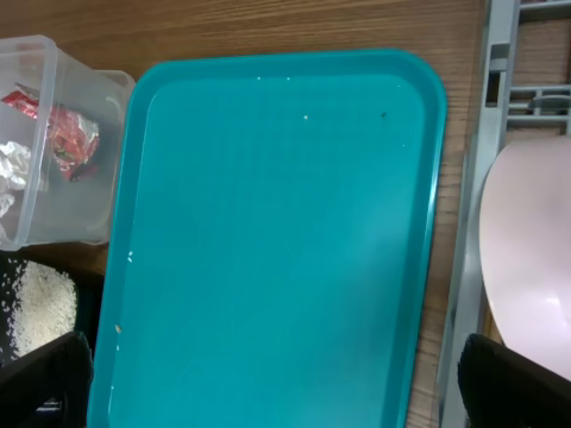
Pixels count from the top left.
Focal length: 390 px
How far off is the teal tray located at x=277, y=226 from whoever took this picture? (Unit: cm) Answer: 33.0cm
Is it more than 20cm from the camera to the point at x=54, y=120? Answer: yes
If you measured straight from the point at x=207, y=155 to the teal tray located at x=277, y=226 with a ruler, what would you get? (Unit: cm) Answer: 10.1cm
Distance between the point at x=269, y=42 and the point at x=54, y=120 please
(Unit: cm) Answer: 19.9cm
Estimate depth: the point at x=207, y=155. (Unit: cm) Answer: 36.5cm
What distance separates the point at x=269, y=42 from the camera? (Unit: cm) Answer: 34.5cm
